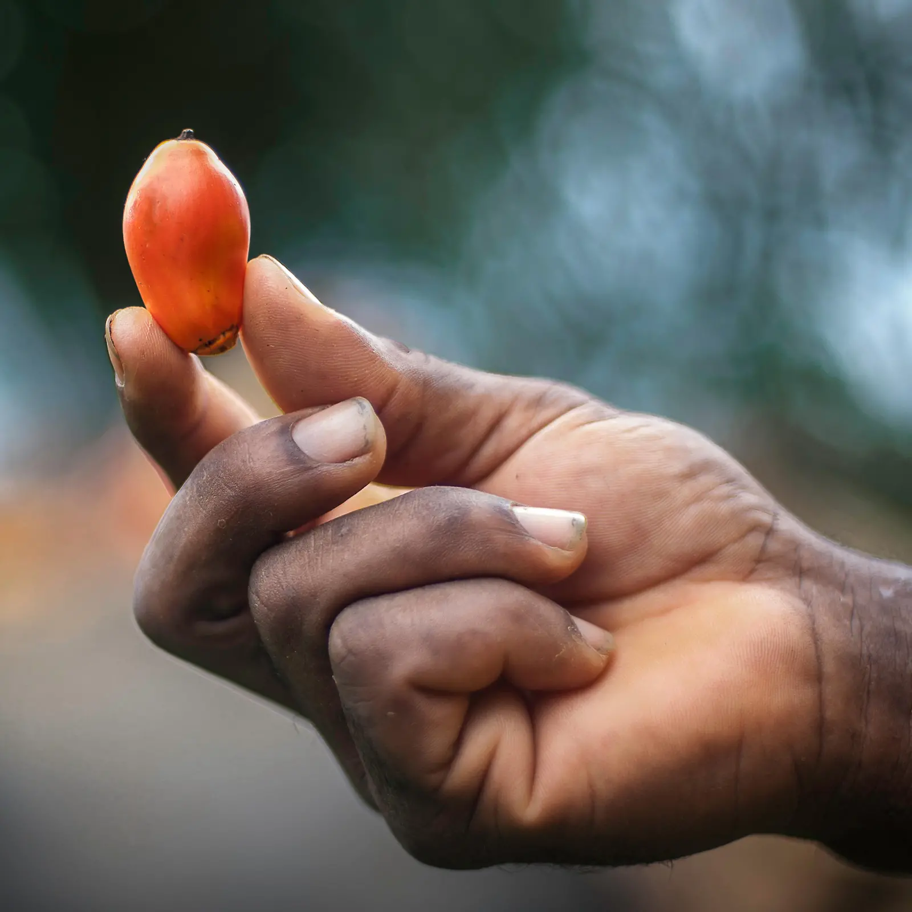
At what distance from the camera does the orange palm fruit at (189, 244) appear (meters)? 0.204 meters.
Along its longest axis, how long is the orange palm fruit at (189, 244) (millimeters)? 42 millimeters.
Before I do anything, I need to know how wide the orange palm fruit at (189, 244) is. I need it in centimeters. 2.4 centimeters.
